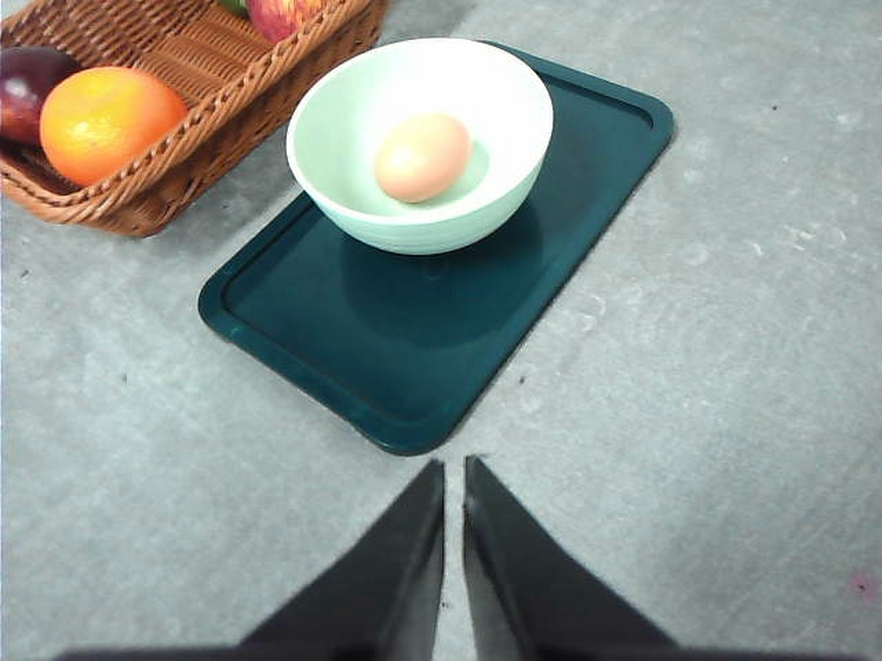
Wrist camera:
Does the pale egg @ <423, 154> sit sideways between the red apple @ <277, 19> and the image's left edge? No
If the camera were centred on the pale egg @ <423, 154> and should pan to centre the red apple, which pan direction would be an error, right or left? Right
If an opening were sized for the bowl @ <466, 79> but the pale egg @ <423, 154> needed to pass through, would it be too narrow or too wide? Too wide
If the photo were rotated 90 degrees clockwise, which would be further left: the red apple or the pale egg @ <423, 154>? The pale egg
Would the gripper need to open less wide for the pale egg @ <423, 154> than for the bowl @ <466, 79>? Yes
